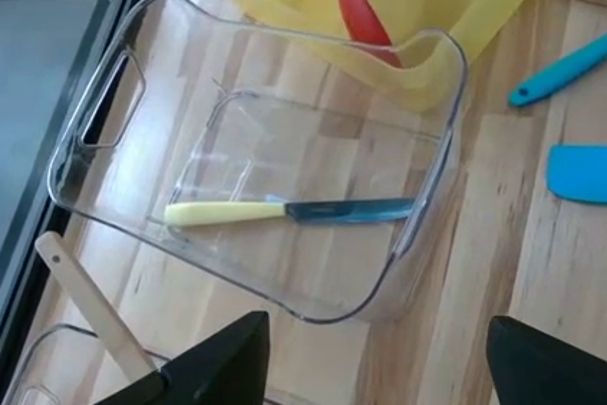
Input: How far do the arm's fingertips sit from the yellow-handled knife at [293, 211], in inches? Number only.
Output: 10.4
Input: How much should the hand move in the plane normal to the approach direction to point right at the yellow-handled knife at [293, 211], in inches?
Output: left 1.7 and down 1.3
